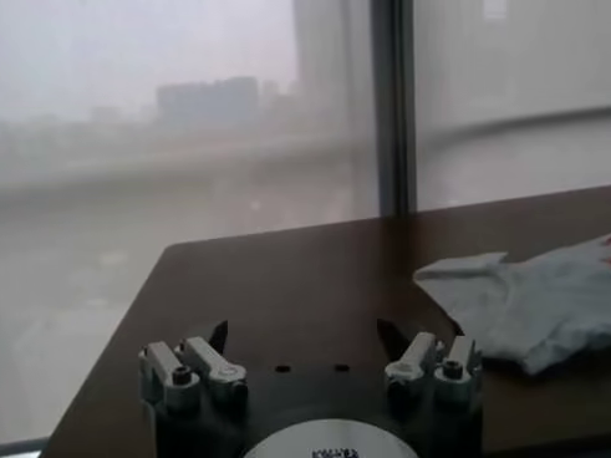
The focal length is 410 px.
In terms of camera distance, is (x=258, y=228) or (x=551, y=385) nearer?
(x=551, y=385)

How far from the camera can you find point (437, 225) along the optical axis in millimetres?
778

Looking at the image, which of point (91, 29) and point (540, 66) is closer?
point (91, 29)

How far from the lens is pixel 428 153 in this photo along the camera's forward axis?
1.056m

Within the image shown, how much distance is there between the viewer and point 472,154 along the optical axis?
3.512ft

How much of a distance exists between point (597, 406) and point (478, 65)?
879mm

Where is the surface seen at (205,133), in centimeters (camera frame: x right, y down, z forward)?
(-23.5, -22.3, 95.3)

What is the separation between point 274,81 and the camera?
942 millimetres

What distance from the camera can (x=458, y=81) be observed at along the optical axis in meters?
1.014

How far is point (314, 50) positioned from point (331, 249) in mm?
491

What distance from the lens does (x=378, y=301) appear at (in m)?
0.536

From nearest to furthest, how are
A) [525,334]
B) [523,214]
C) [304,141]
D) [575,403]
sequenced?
[575,403] < [525,334] < [523,214] < [304,141]

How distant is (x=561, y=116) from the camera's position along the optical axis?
1.070 m

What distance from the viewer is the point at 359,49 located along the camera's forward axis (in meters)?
0.951

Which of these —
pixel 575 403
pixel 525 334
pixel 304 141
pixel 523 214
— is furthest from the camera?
pixel 304 141

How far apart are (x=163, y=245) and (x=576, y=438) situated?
90.3 centimetres

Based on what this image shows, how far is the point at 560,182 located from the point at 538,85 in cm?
26.7

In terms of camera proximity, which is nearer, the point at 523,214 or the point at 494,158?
the point at 523,214

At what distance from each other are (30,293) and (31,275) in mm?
47

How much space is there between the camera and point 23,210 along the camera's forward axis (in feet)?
3.101

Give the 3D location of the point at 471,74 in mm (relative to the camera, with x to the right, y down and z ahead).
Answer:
(403, -378, 1012)

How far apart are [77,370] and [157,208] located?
50.1cm

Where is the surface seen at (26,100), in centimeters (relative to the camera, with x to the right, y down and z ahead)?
(-61.7, -28.4, 87.4)
